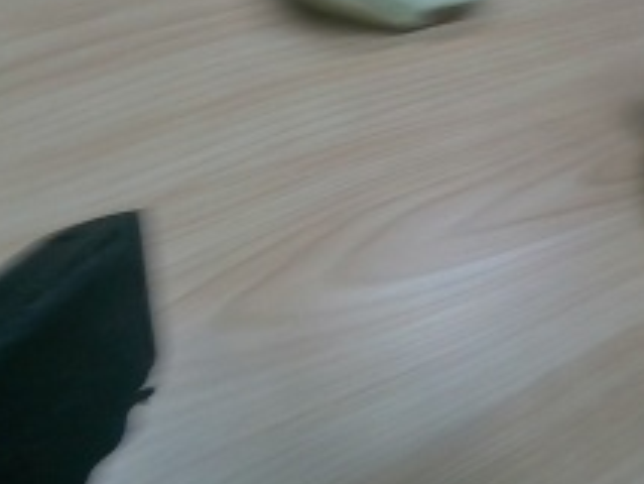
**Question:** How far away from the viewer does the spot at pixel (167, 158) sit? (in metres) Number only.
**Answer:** 0.190

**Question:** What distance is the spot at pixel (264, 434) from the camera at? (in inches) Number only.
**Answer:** 5.5

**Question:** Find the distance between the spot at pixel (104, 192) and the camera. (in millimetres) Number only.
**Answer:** 180

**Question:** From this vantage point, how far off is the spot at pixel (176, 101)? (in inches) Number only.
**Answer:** 8.1

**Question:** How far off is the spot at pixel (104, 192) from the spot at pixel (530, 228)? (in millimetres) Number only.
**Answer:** 116

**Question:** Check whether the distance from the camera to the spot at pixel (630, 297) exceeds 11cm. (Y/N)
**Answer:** Y

